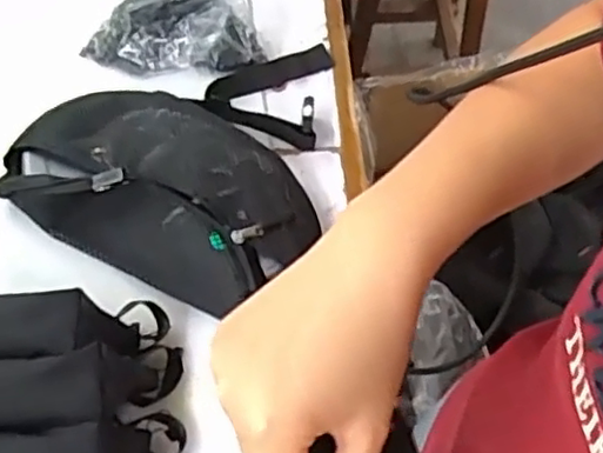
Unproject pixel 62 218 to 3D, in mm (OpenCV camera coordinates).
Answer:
(-193, -7, 587)

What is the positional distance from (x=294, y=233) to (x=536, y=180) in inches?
8.99

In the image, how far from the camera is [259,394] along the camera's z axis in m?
0.284

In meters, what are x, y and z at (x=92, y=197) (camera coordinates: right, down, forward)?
(-0.163, -0.023, 0.566)

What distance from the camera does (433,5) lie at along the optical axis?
4.948 ft

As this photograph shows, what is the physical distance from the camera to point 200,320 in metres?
0.567

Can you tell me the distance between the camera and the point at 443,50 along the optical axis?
1612 mm

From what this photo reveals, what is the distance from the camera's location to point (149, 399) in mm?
535

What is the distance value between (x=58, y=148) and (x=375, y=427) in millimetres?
399

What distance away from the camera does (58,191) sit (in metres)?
0.562

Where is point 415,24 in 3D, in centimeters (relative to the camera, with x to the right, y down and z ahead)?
(23.6, -42.4, 155.7)

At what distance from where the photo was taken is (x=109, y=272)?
1.921 ft

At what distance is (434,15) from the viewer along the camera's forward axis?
1.538m

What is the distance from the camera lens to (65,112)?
628 mm
